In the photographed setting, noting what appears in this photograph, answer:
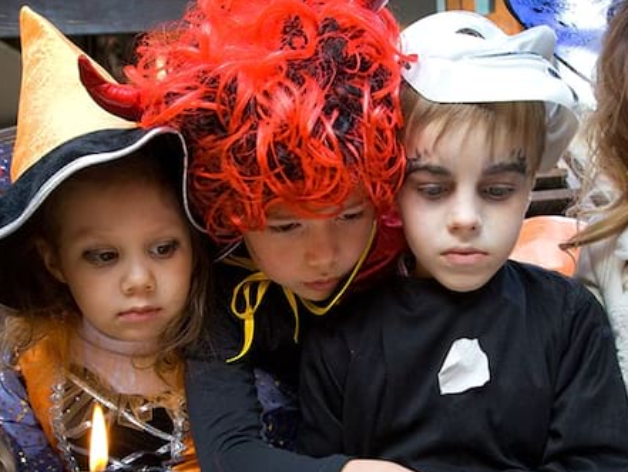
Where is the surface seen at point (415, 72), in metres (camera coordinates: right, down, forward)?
(0.11, -0.17, 0.82)

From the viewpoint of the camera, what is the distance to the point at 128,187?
2.66ft

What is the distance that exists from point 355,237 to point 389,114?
0.45 feet

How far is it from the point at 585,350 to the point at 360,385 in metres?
0.24

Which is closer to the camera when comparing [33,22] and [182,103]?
[182,103]

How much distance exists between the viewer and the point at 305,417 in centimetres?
89

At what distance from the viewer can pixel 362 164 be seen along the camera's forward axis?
74cm

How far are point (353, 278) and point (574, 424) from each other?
273mm

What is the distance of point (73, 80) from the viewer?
33.2 inches

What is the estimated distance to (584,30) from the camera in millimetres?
1028

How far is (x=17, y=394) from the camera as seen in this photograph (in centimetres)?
90

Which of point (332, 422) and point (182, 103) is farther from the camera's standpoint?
point (332, 422)

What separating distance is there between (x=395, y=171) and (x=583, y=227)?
48 cm

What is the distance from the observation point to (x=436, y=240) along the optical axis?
0.79m

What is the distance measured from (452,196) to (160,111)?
0.31 metres

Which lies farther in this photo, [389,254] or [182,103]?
[389,254]

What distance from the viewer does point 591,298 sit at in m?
0.88

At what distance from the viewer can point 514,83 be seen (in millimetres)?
787

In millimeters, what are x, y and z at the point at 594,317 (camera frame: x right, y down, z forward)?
(307, 90, 852)

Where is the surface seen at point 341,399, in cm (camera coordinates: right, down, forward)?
(3, 19, 87)

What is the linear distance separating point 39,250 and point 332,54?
0.41 metres
